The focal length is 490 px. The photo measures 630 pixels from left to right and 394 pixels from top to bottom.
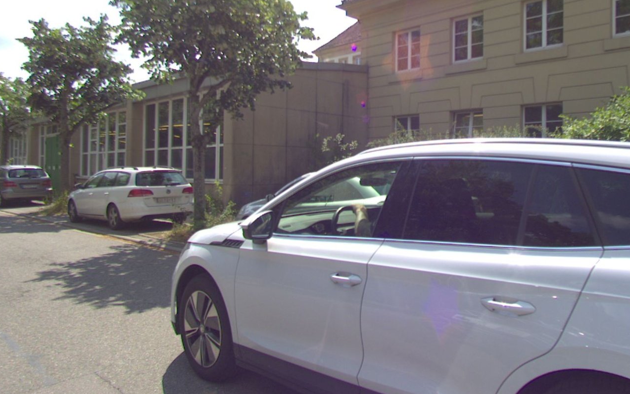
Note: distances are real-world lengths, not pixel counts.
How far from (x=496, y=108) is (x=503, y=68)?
1.21 m

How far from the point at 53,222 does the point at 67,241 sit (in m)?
4.72

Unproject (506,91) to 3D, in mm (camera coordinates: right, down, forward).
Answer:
(5970, -3174, 14672)

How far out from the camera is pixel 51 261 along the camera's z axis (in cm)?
866

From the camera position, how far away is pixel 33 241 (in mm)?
11141

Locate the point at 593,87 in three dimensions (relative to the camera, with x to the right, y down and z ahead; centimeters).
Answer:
(766, -290, 1270)

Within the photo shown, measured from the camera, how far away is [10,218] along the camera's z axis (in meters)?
17.3

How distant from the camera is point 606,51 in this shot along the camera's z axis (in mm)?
12358

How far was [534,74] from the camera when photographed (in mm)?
13917

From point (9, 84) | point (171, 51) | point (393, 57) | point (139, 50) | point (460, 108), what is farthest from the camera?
point (9, 84)

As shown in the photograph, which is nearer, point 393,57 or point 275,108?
point 275,108

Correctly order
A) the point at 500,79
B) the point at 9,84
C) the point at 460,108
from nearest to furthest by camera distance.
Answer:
the point at 500,79 → the point at 460,108 → the point at 9,84

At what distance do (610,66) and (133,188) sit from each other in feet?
41.0

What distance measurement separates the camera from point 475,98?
15496 millimetres

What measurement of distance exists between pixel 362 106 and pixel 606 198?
17.6 metres

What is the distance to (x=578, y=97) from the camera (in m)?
13.0

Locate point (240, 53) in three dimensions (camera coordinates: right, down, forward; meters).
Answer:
(-1.49, -2.84, 10.08)

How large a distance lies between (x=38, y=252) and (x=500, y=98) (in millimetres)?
12574

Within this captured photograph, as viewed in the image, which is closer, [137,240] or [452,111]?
[137,240]

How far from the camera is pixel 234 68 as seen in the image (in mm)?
9911

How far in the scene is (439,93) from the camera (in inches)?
651

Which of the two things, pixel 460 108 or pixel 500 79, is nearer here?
pixel 500 79

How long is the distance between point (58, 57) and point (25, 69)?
1.94 metres
